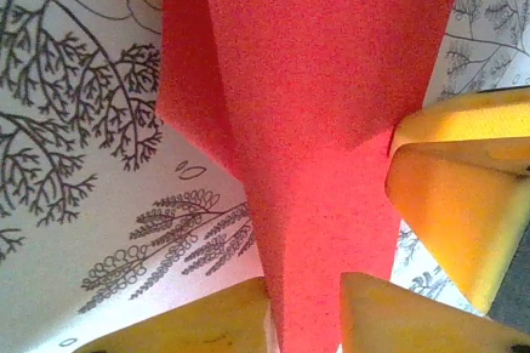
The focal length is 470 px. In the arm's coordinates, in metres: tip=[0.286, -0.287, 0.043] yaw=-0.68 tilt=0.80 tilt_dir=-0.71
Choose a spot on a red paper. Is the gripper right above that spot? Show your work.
Red paper: at (322, 15)
Where the gripper would land: (225, 235)
Error right in the image ≈ 0.027 m
Error up in the image ≈ 0.048 m
Image right, in the arm's axes = (cos(yaw), sin(yaw)) = (cos(-0.68), sin(-0.68)) = (0.778, -0.629)
Image up, in the arm's axes = (-sin(yaw), cos(yaw)) = (0.629, 0.778)
Move = error right × image right + error up × image up = 0.027 × (0.778, -0.629) + 0.048 × (0.629, 0.778) = (0.051, 0.020) m
Goal = tip + move = (0.286, -0.287) + (0.051, 0.020) = (0.337, -0.267) m
Distance to move = √(0.051² + 0.020²) = 0.055 m
Lined up (within 0.02 m)? 0.055 ≥ 0.02, so no
